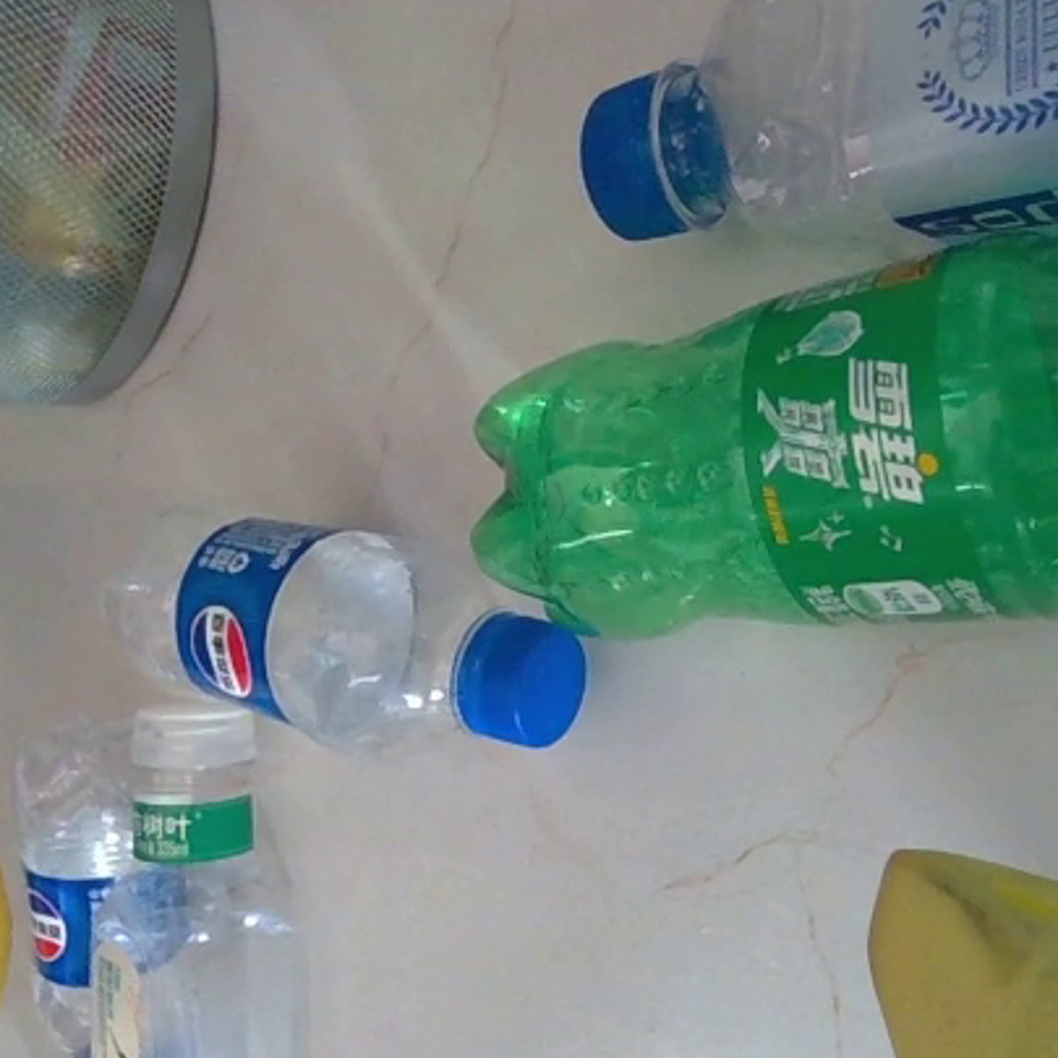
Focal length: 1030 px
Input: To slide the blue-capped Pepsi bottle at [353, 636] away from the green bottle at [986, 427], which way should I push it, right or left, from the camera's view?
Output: left
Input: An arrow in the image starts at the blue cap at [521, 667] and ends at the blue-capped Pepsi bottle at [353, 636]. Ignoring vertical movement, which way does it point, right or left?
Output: left
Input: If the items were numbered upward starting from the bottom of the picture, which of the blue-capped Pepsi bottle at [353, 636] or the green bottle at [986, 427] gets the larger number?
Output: the green bottle
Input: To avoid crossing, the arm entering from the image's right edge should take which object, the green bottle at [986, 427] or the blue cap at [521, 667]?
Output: the green bottle
